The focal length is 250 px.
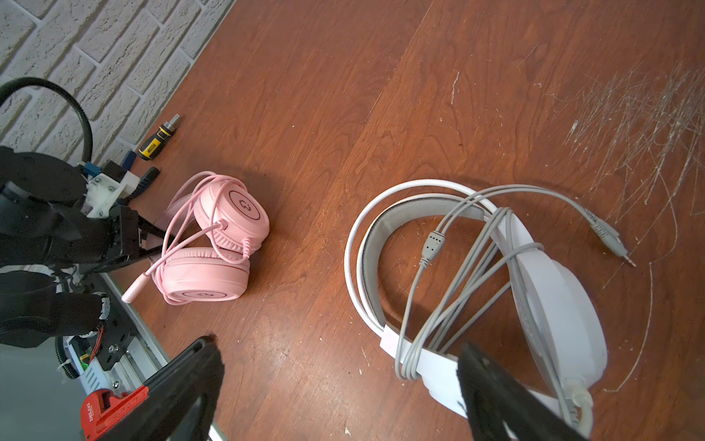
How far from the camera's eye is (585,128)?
0.904 ft

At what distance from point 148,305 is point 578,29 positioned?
730mm

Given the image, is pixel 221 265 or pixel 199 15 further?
pixel 199 15

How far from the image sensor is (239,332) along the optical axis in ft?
1.13

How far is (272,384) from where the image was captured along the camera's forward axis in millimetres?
307

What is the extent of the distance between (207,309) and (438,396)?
1.095ft

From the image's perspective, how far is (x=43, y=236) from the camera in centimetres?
27.7

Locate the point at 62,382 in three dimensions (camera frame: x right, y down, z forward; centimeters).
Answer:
(-47.6, 27.3, 42.7)

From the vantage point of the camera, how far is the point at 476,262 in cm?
26.8

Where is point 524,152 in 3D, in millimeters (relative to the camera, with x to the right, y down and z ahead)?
(219, -68, 290)

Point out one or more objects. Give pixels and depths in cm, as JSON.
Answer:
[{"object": "pink headset", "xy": [224, 214], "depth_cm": 30.1}]

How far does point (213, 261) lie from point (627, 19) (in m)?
0.56

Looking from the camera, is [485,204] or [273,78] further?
[273,78]

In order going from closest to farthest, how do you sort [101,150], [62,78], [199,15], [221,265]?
[221,265] → [62,78] → [101,150] → [199,15]

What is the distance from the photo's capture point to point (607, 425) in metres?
0.20

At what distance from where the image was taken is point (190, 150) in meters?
0.52

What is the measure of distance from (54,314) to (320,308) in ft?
1.32

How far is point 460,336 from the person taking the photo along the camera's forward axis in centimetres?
25.6
